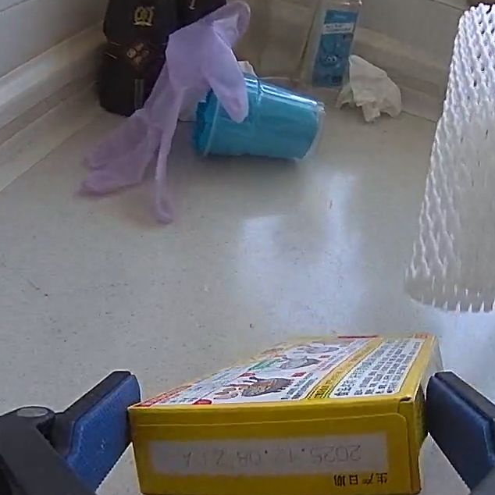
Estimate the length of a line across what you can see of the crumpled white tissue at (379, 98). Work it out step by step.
Physical span ≈ 4.9 cm
Endpoints: (346, 80), (401, 110)
Span in the image = sqrt((401 - 346)^2 + (110 - 80)^2) = 63 px
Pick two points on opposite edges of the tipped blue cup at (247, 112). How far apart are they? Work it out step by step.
Physical span ≈ 7.8 cm
Endpoints: (195, 110), (320, 117)
Span in the image = sqrt((320 - 195)^2 + (117 - 110)^2) = 125 px
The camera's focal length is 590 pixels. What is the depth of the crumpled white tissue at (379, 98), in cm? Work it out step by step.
Depth = focal length * physical span / span in the image = 590 * 4.9 / 63 = 45.9 cm
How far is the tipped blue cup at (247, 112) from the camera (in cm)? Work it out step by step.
Depth = focal length * physical span / span in the image = 590 * 7.8 / 125 = 36.8 cm
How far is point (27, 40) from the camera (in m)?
0.326
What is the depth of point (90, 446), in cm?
10.8
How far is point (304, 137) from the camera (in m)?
0.359
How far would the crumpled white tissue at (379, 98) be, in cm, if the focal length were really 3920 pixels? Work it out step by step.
Depth = focal length * physical span / span in the image = 3920 * 4.9 / 63 = 304.9 cm
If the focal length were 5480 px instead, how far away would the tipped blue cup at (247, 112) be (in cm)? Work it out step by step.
Depth = focal length * physical span / span in the image = 5480 * 7.8 / 125 = 342.0 cm
